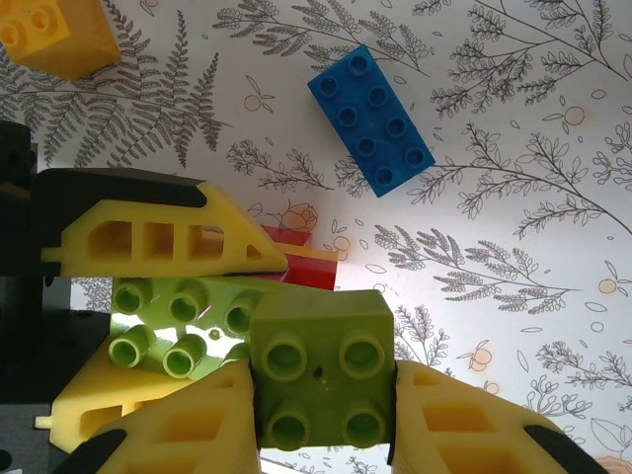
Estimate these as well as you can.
<question>Give me the range from the camera to the square green brick @ (318, 370).</question>
<answer>It's about 83 millimetres away.</answer>
<question>Work out which of the spot at pixel (538, 223) and the spot at pixel (504, 429) is closer to the camera.</question>
<answer>The spot at pixel (504, 429), it seems.</answer>
<question>Work out how far the spot at pixel (424, 85) is from the camera's viewpoint.</question>
<answer>Close to 191 millimetres.</answer>
<question>In this picture, how far from the camera is the spot at pixel (107, 317)?</question>
<answer>Estimated at 146 millimetres.</answer>
<question>Tell me how far it is between the square green brick @ (318, 370) and the spot at pixel (219, 406).</question>
<answer>22 millimetres or so.</answer>
<question>Estimate the distance that separates the spot at pixel (504, 429) and the spot at pixel (538, 223).</question>
<answer>The distance is about 161 millimetres.</answer>
<question>Which is the more faraway one, the spot at pixel (219, 406) or the spot at pixel (424, 54)?</question>
<answer>The more distant is the spot at pixel (424, 54).</answer>
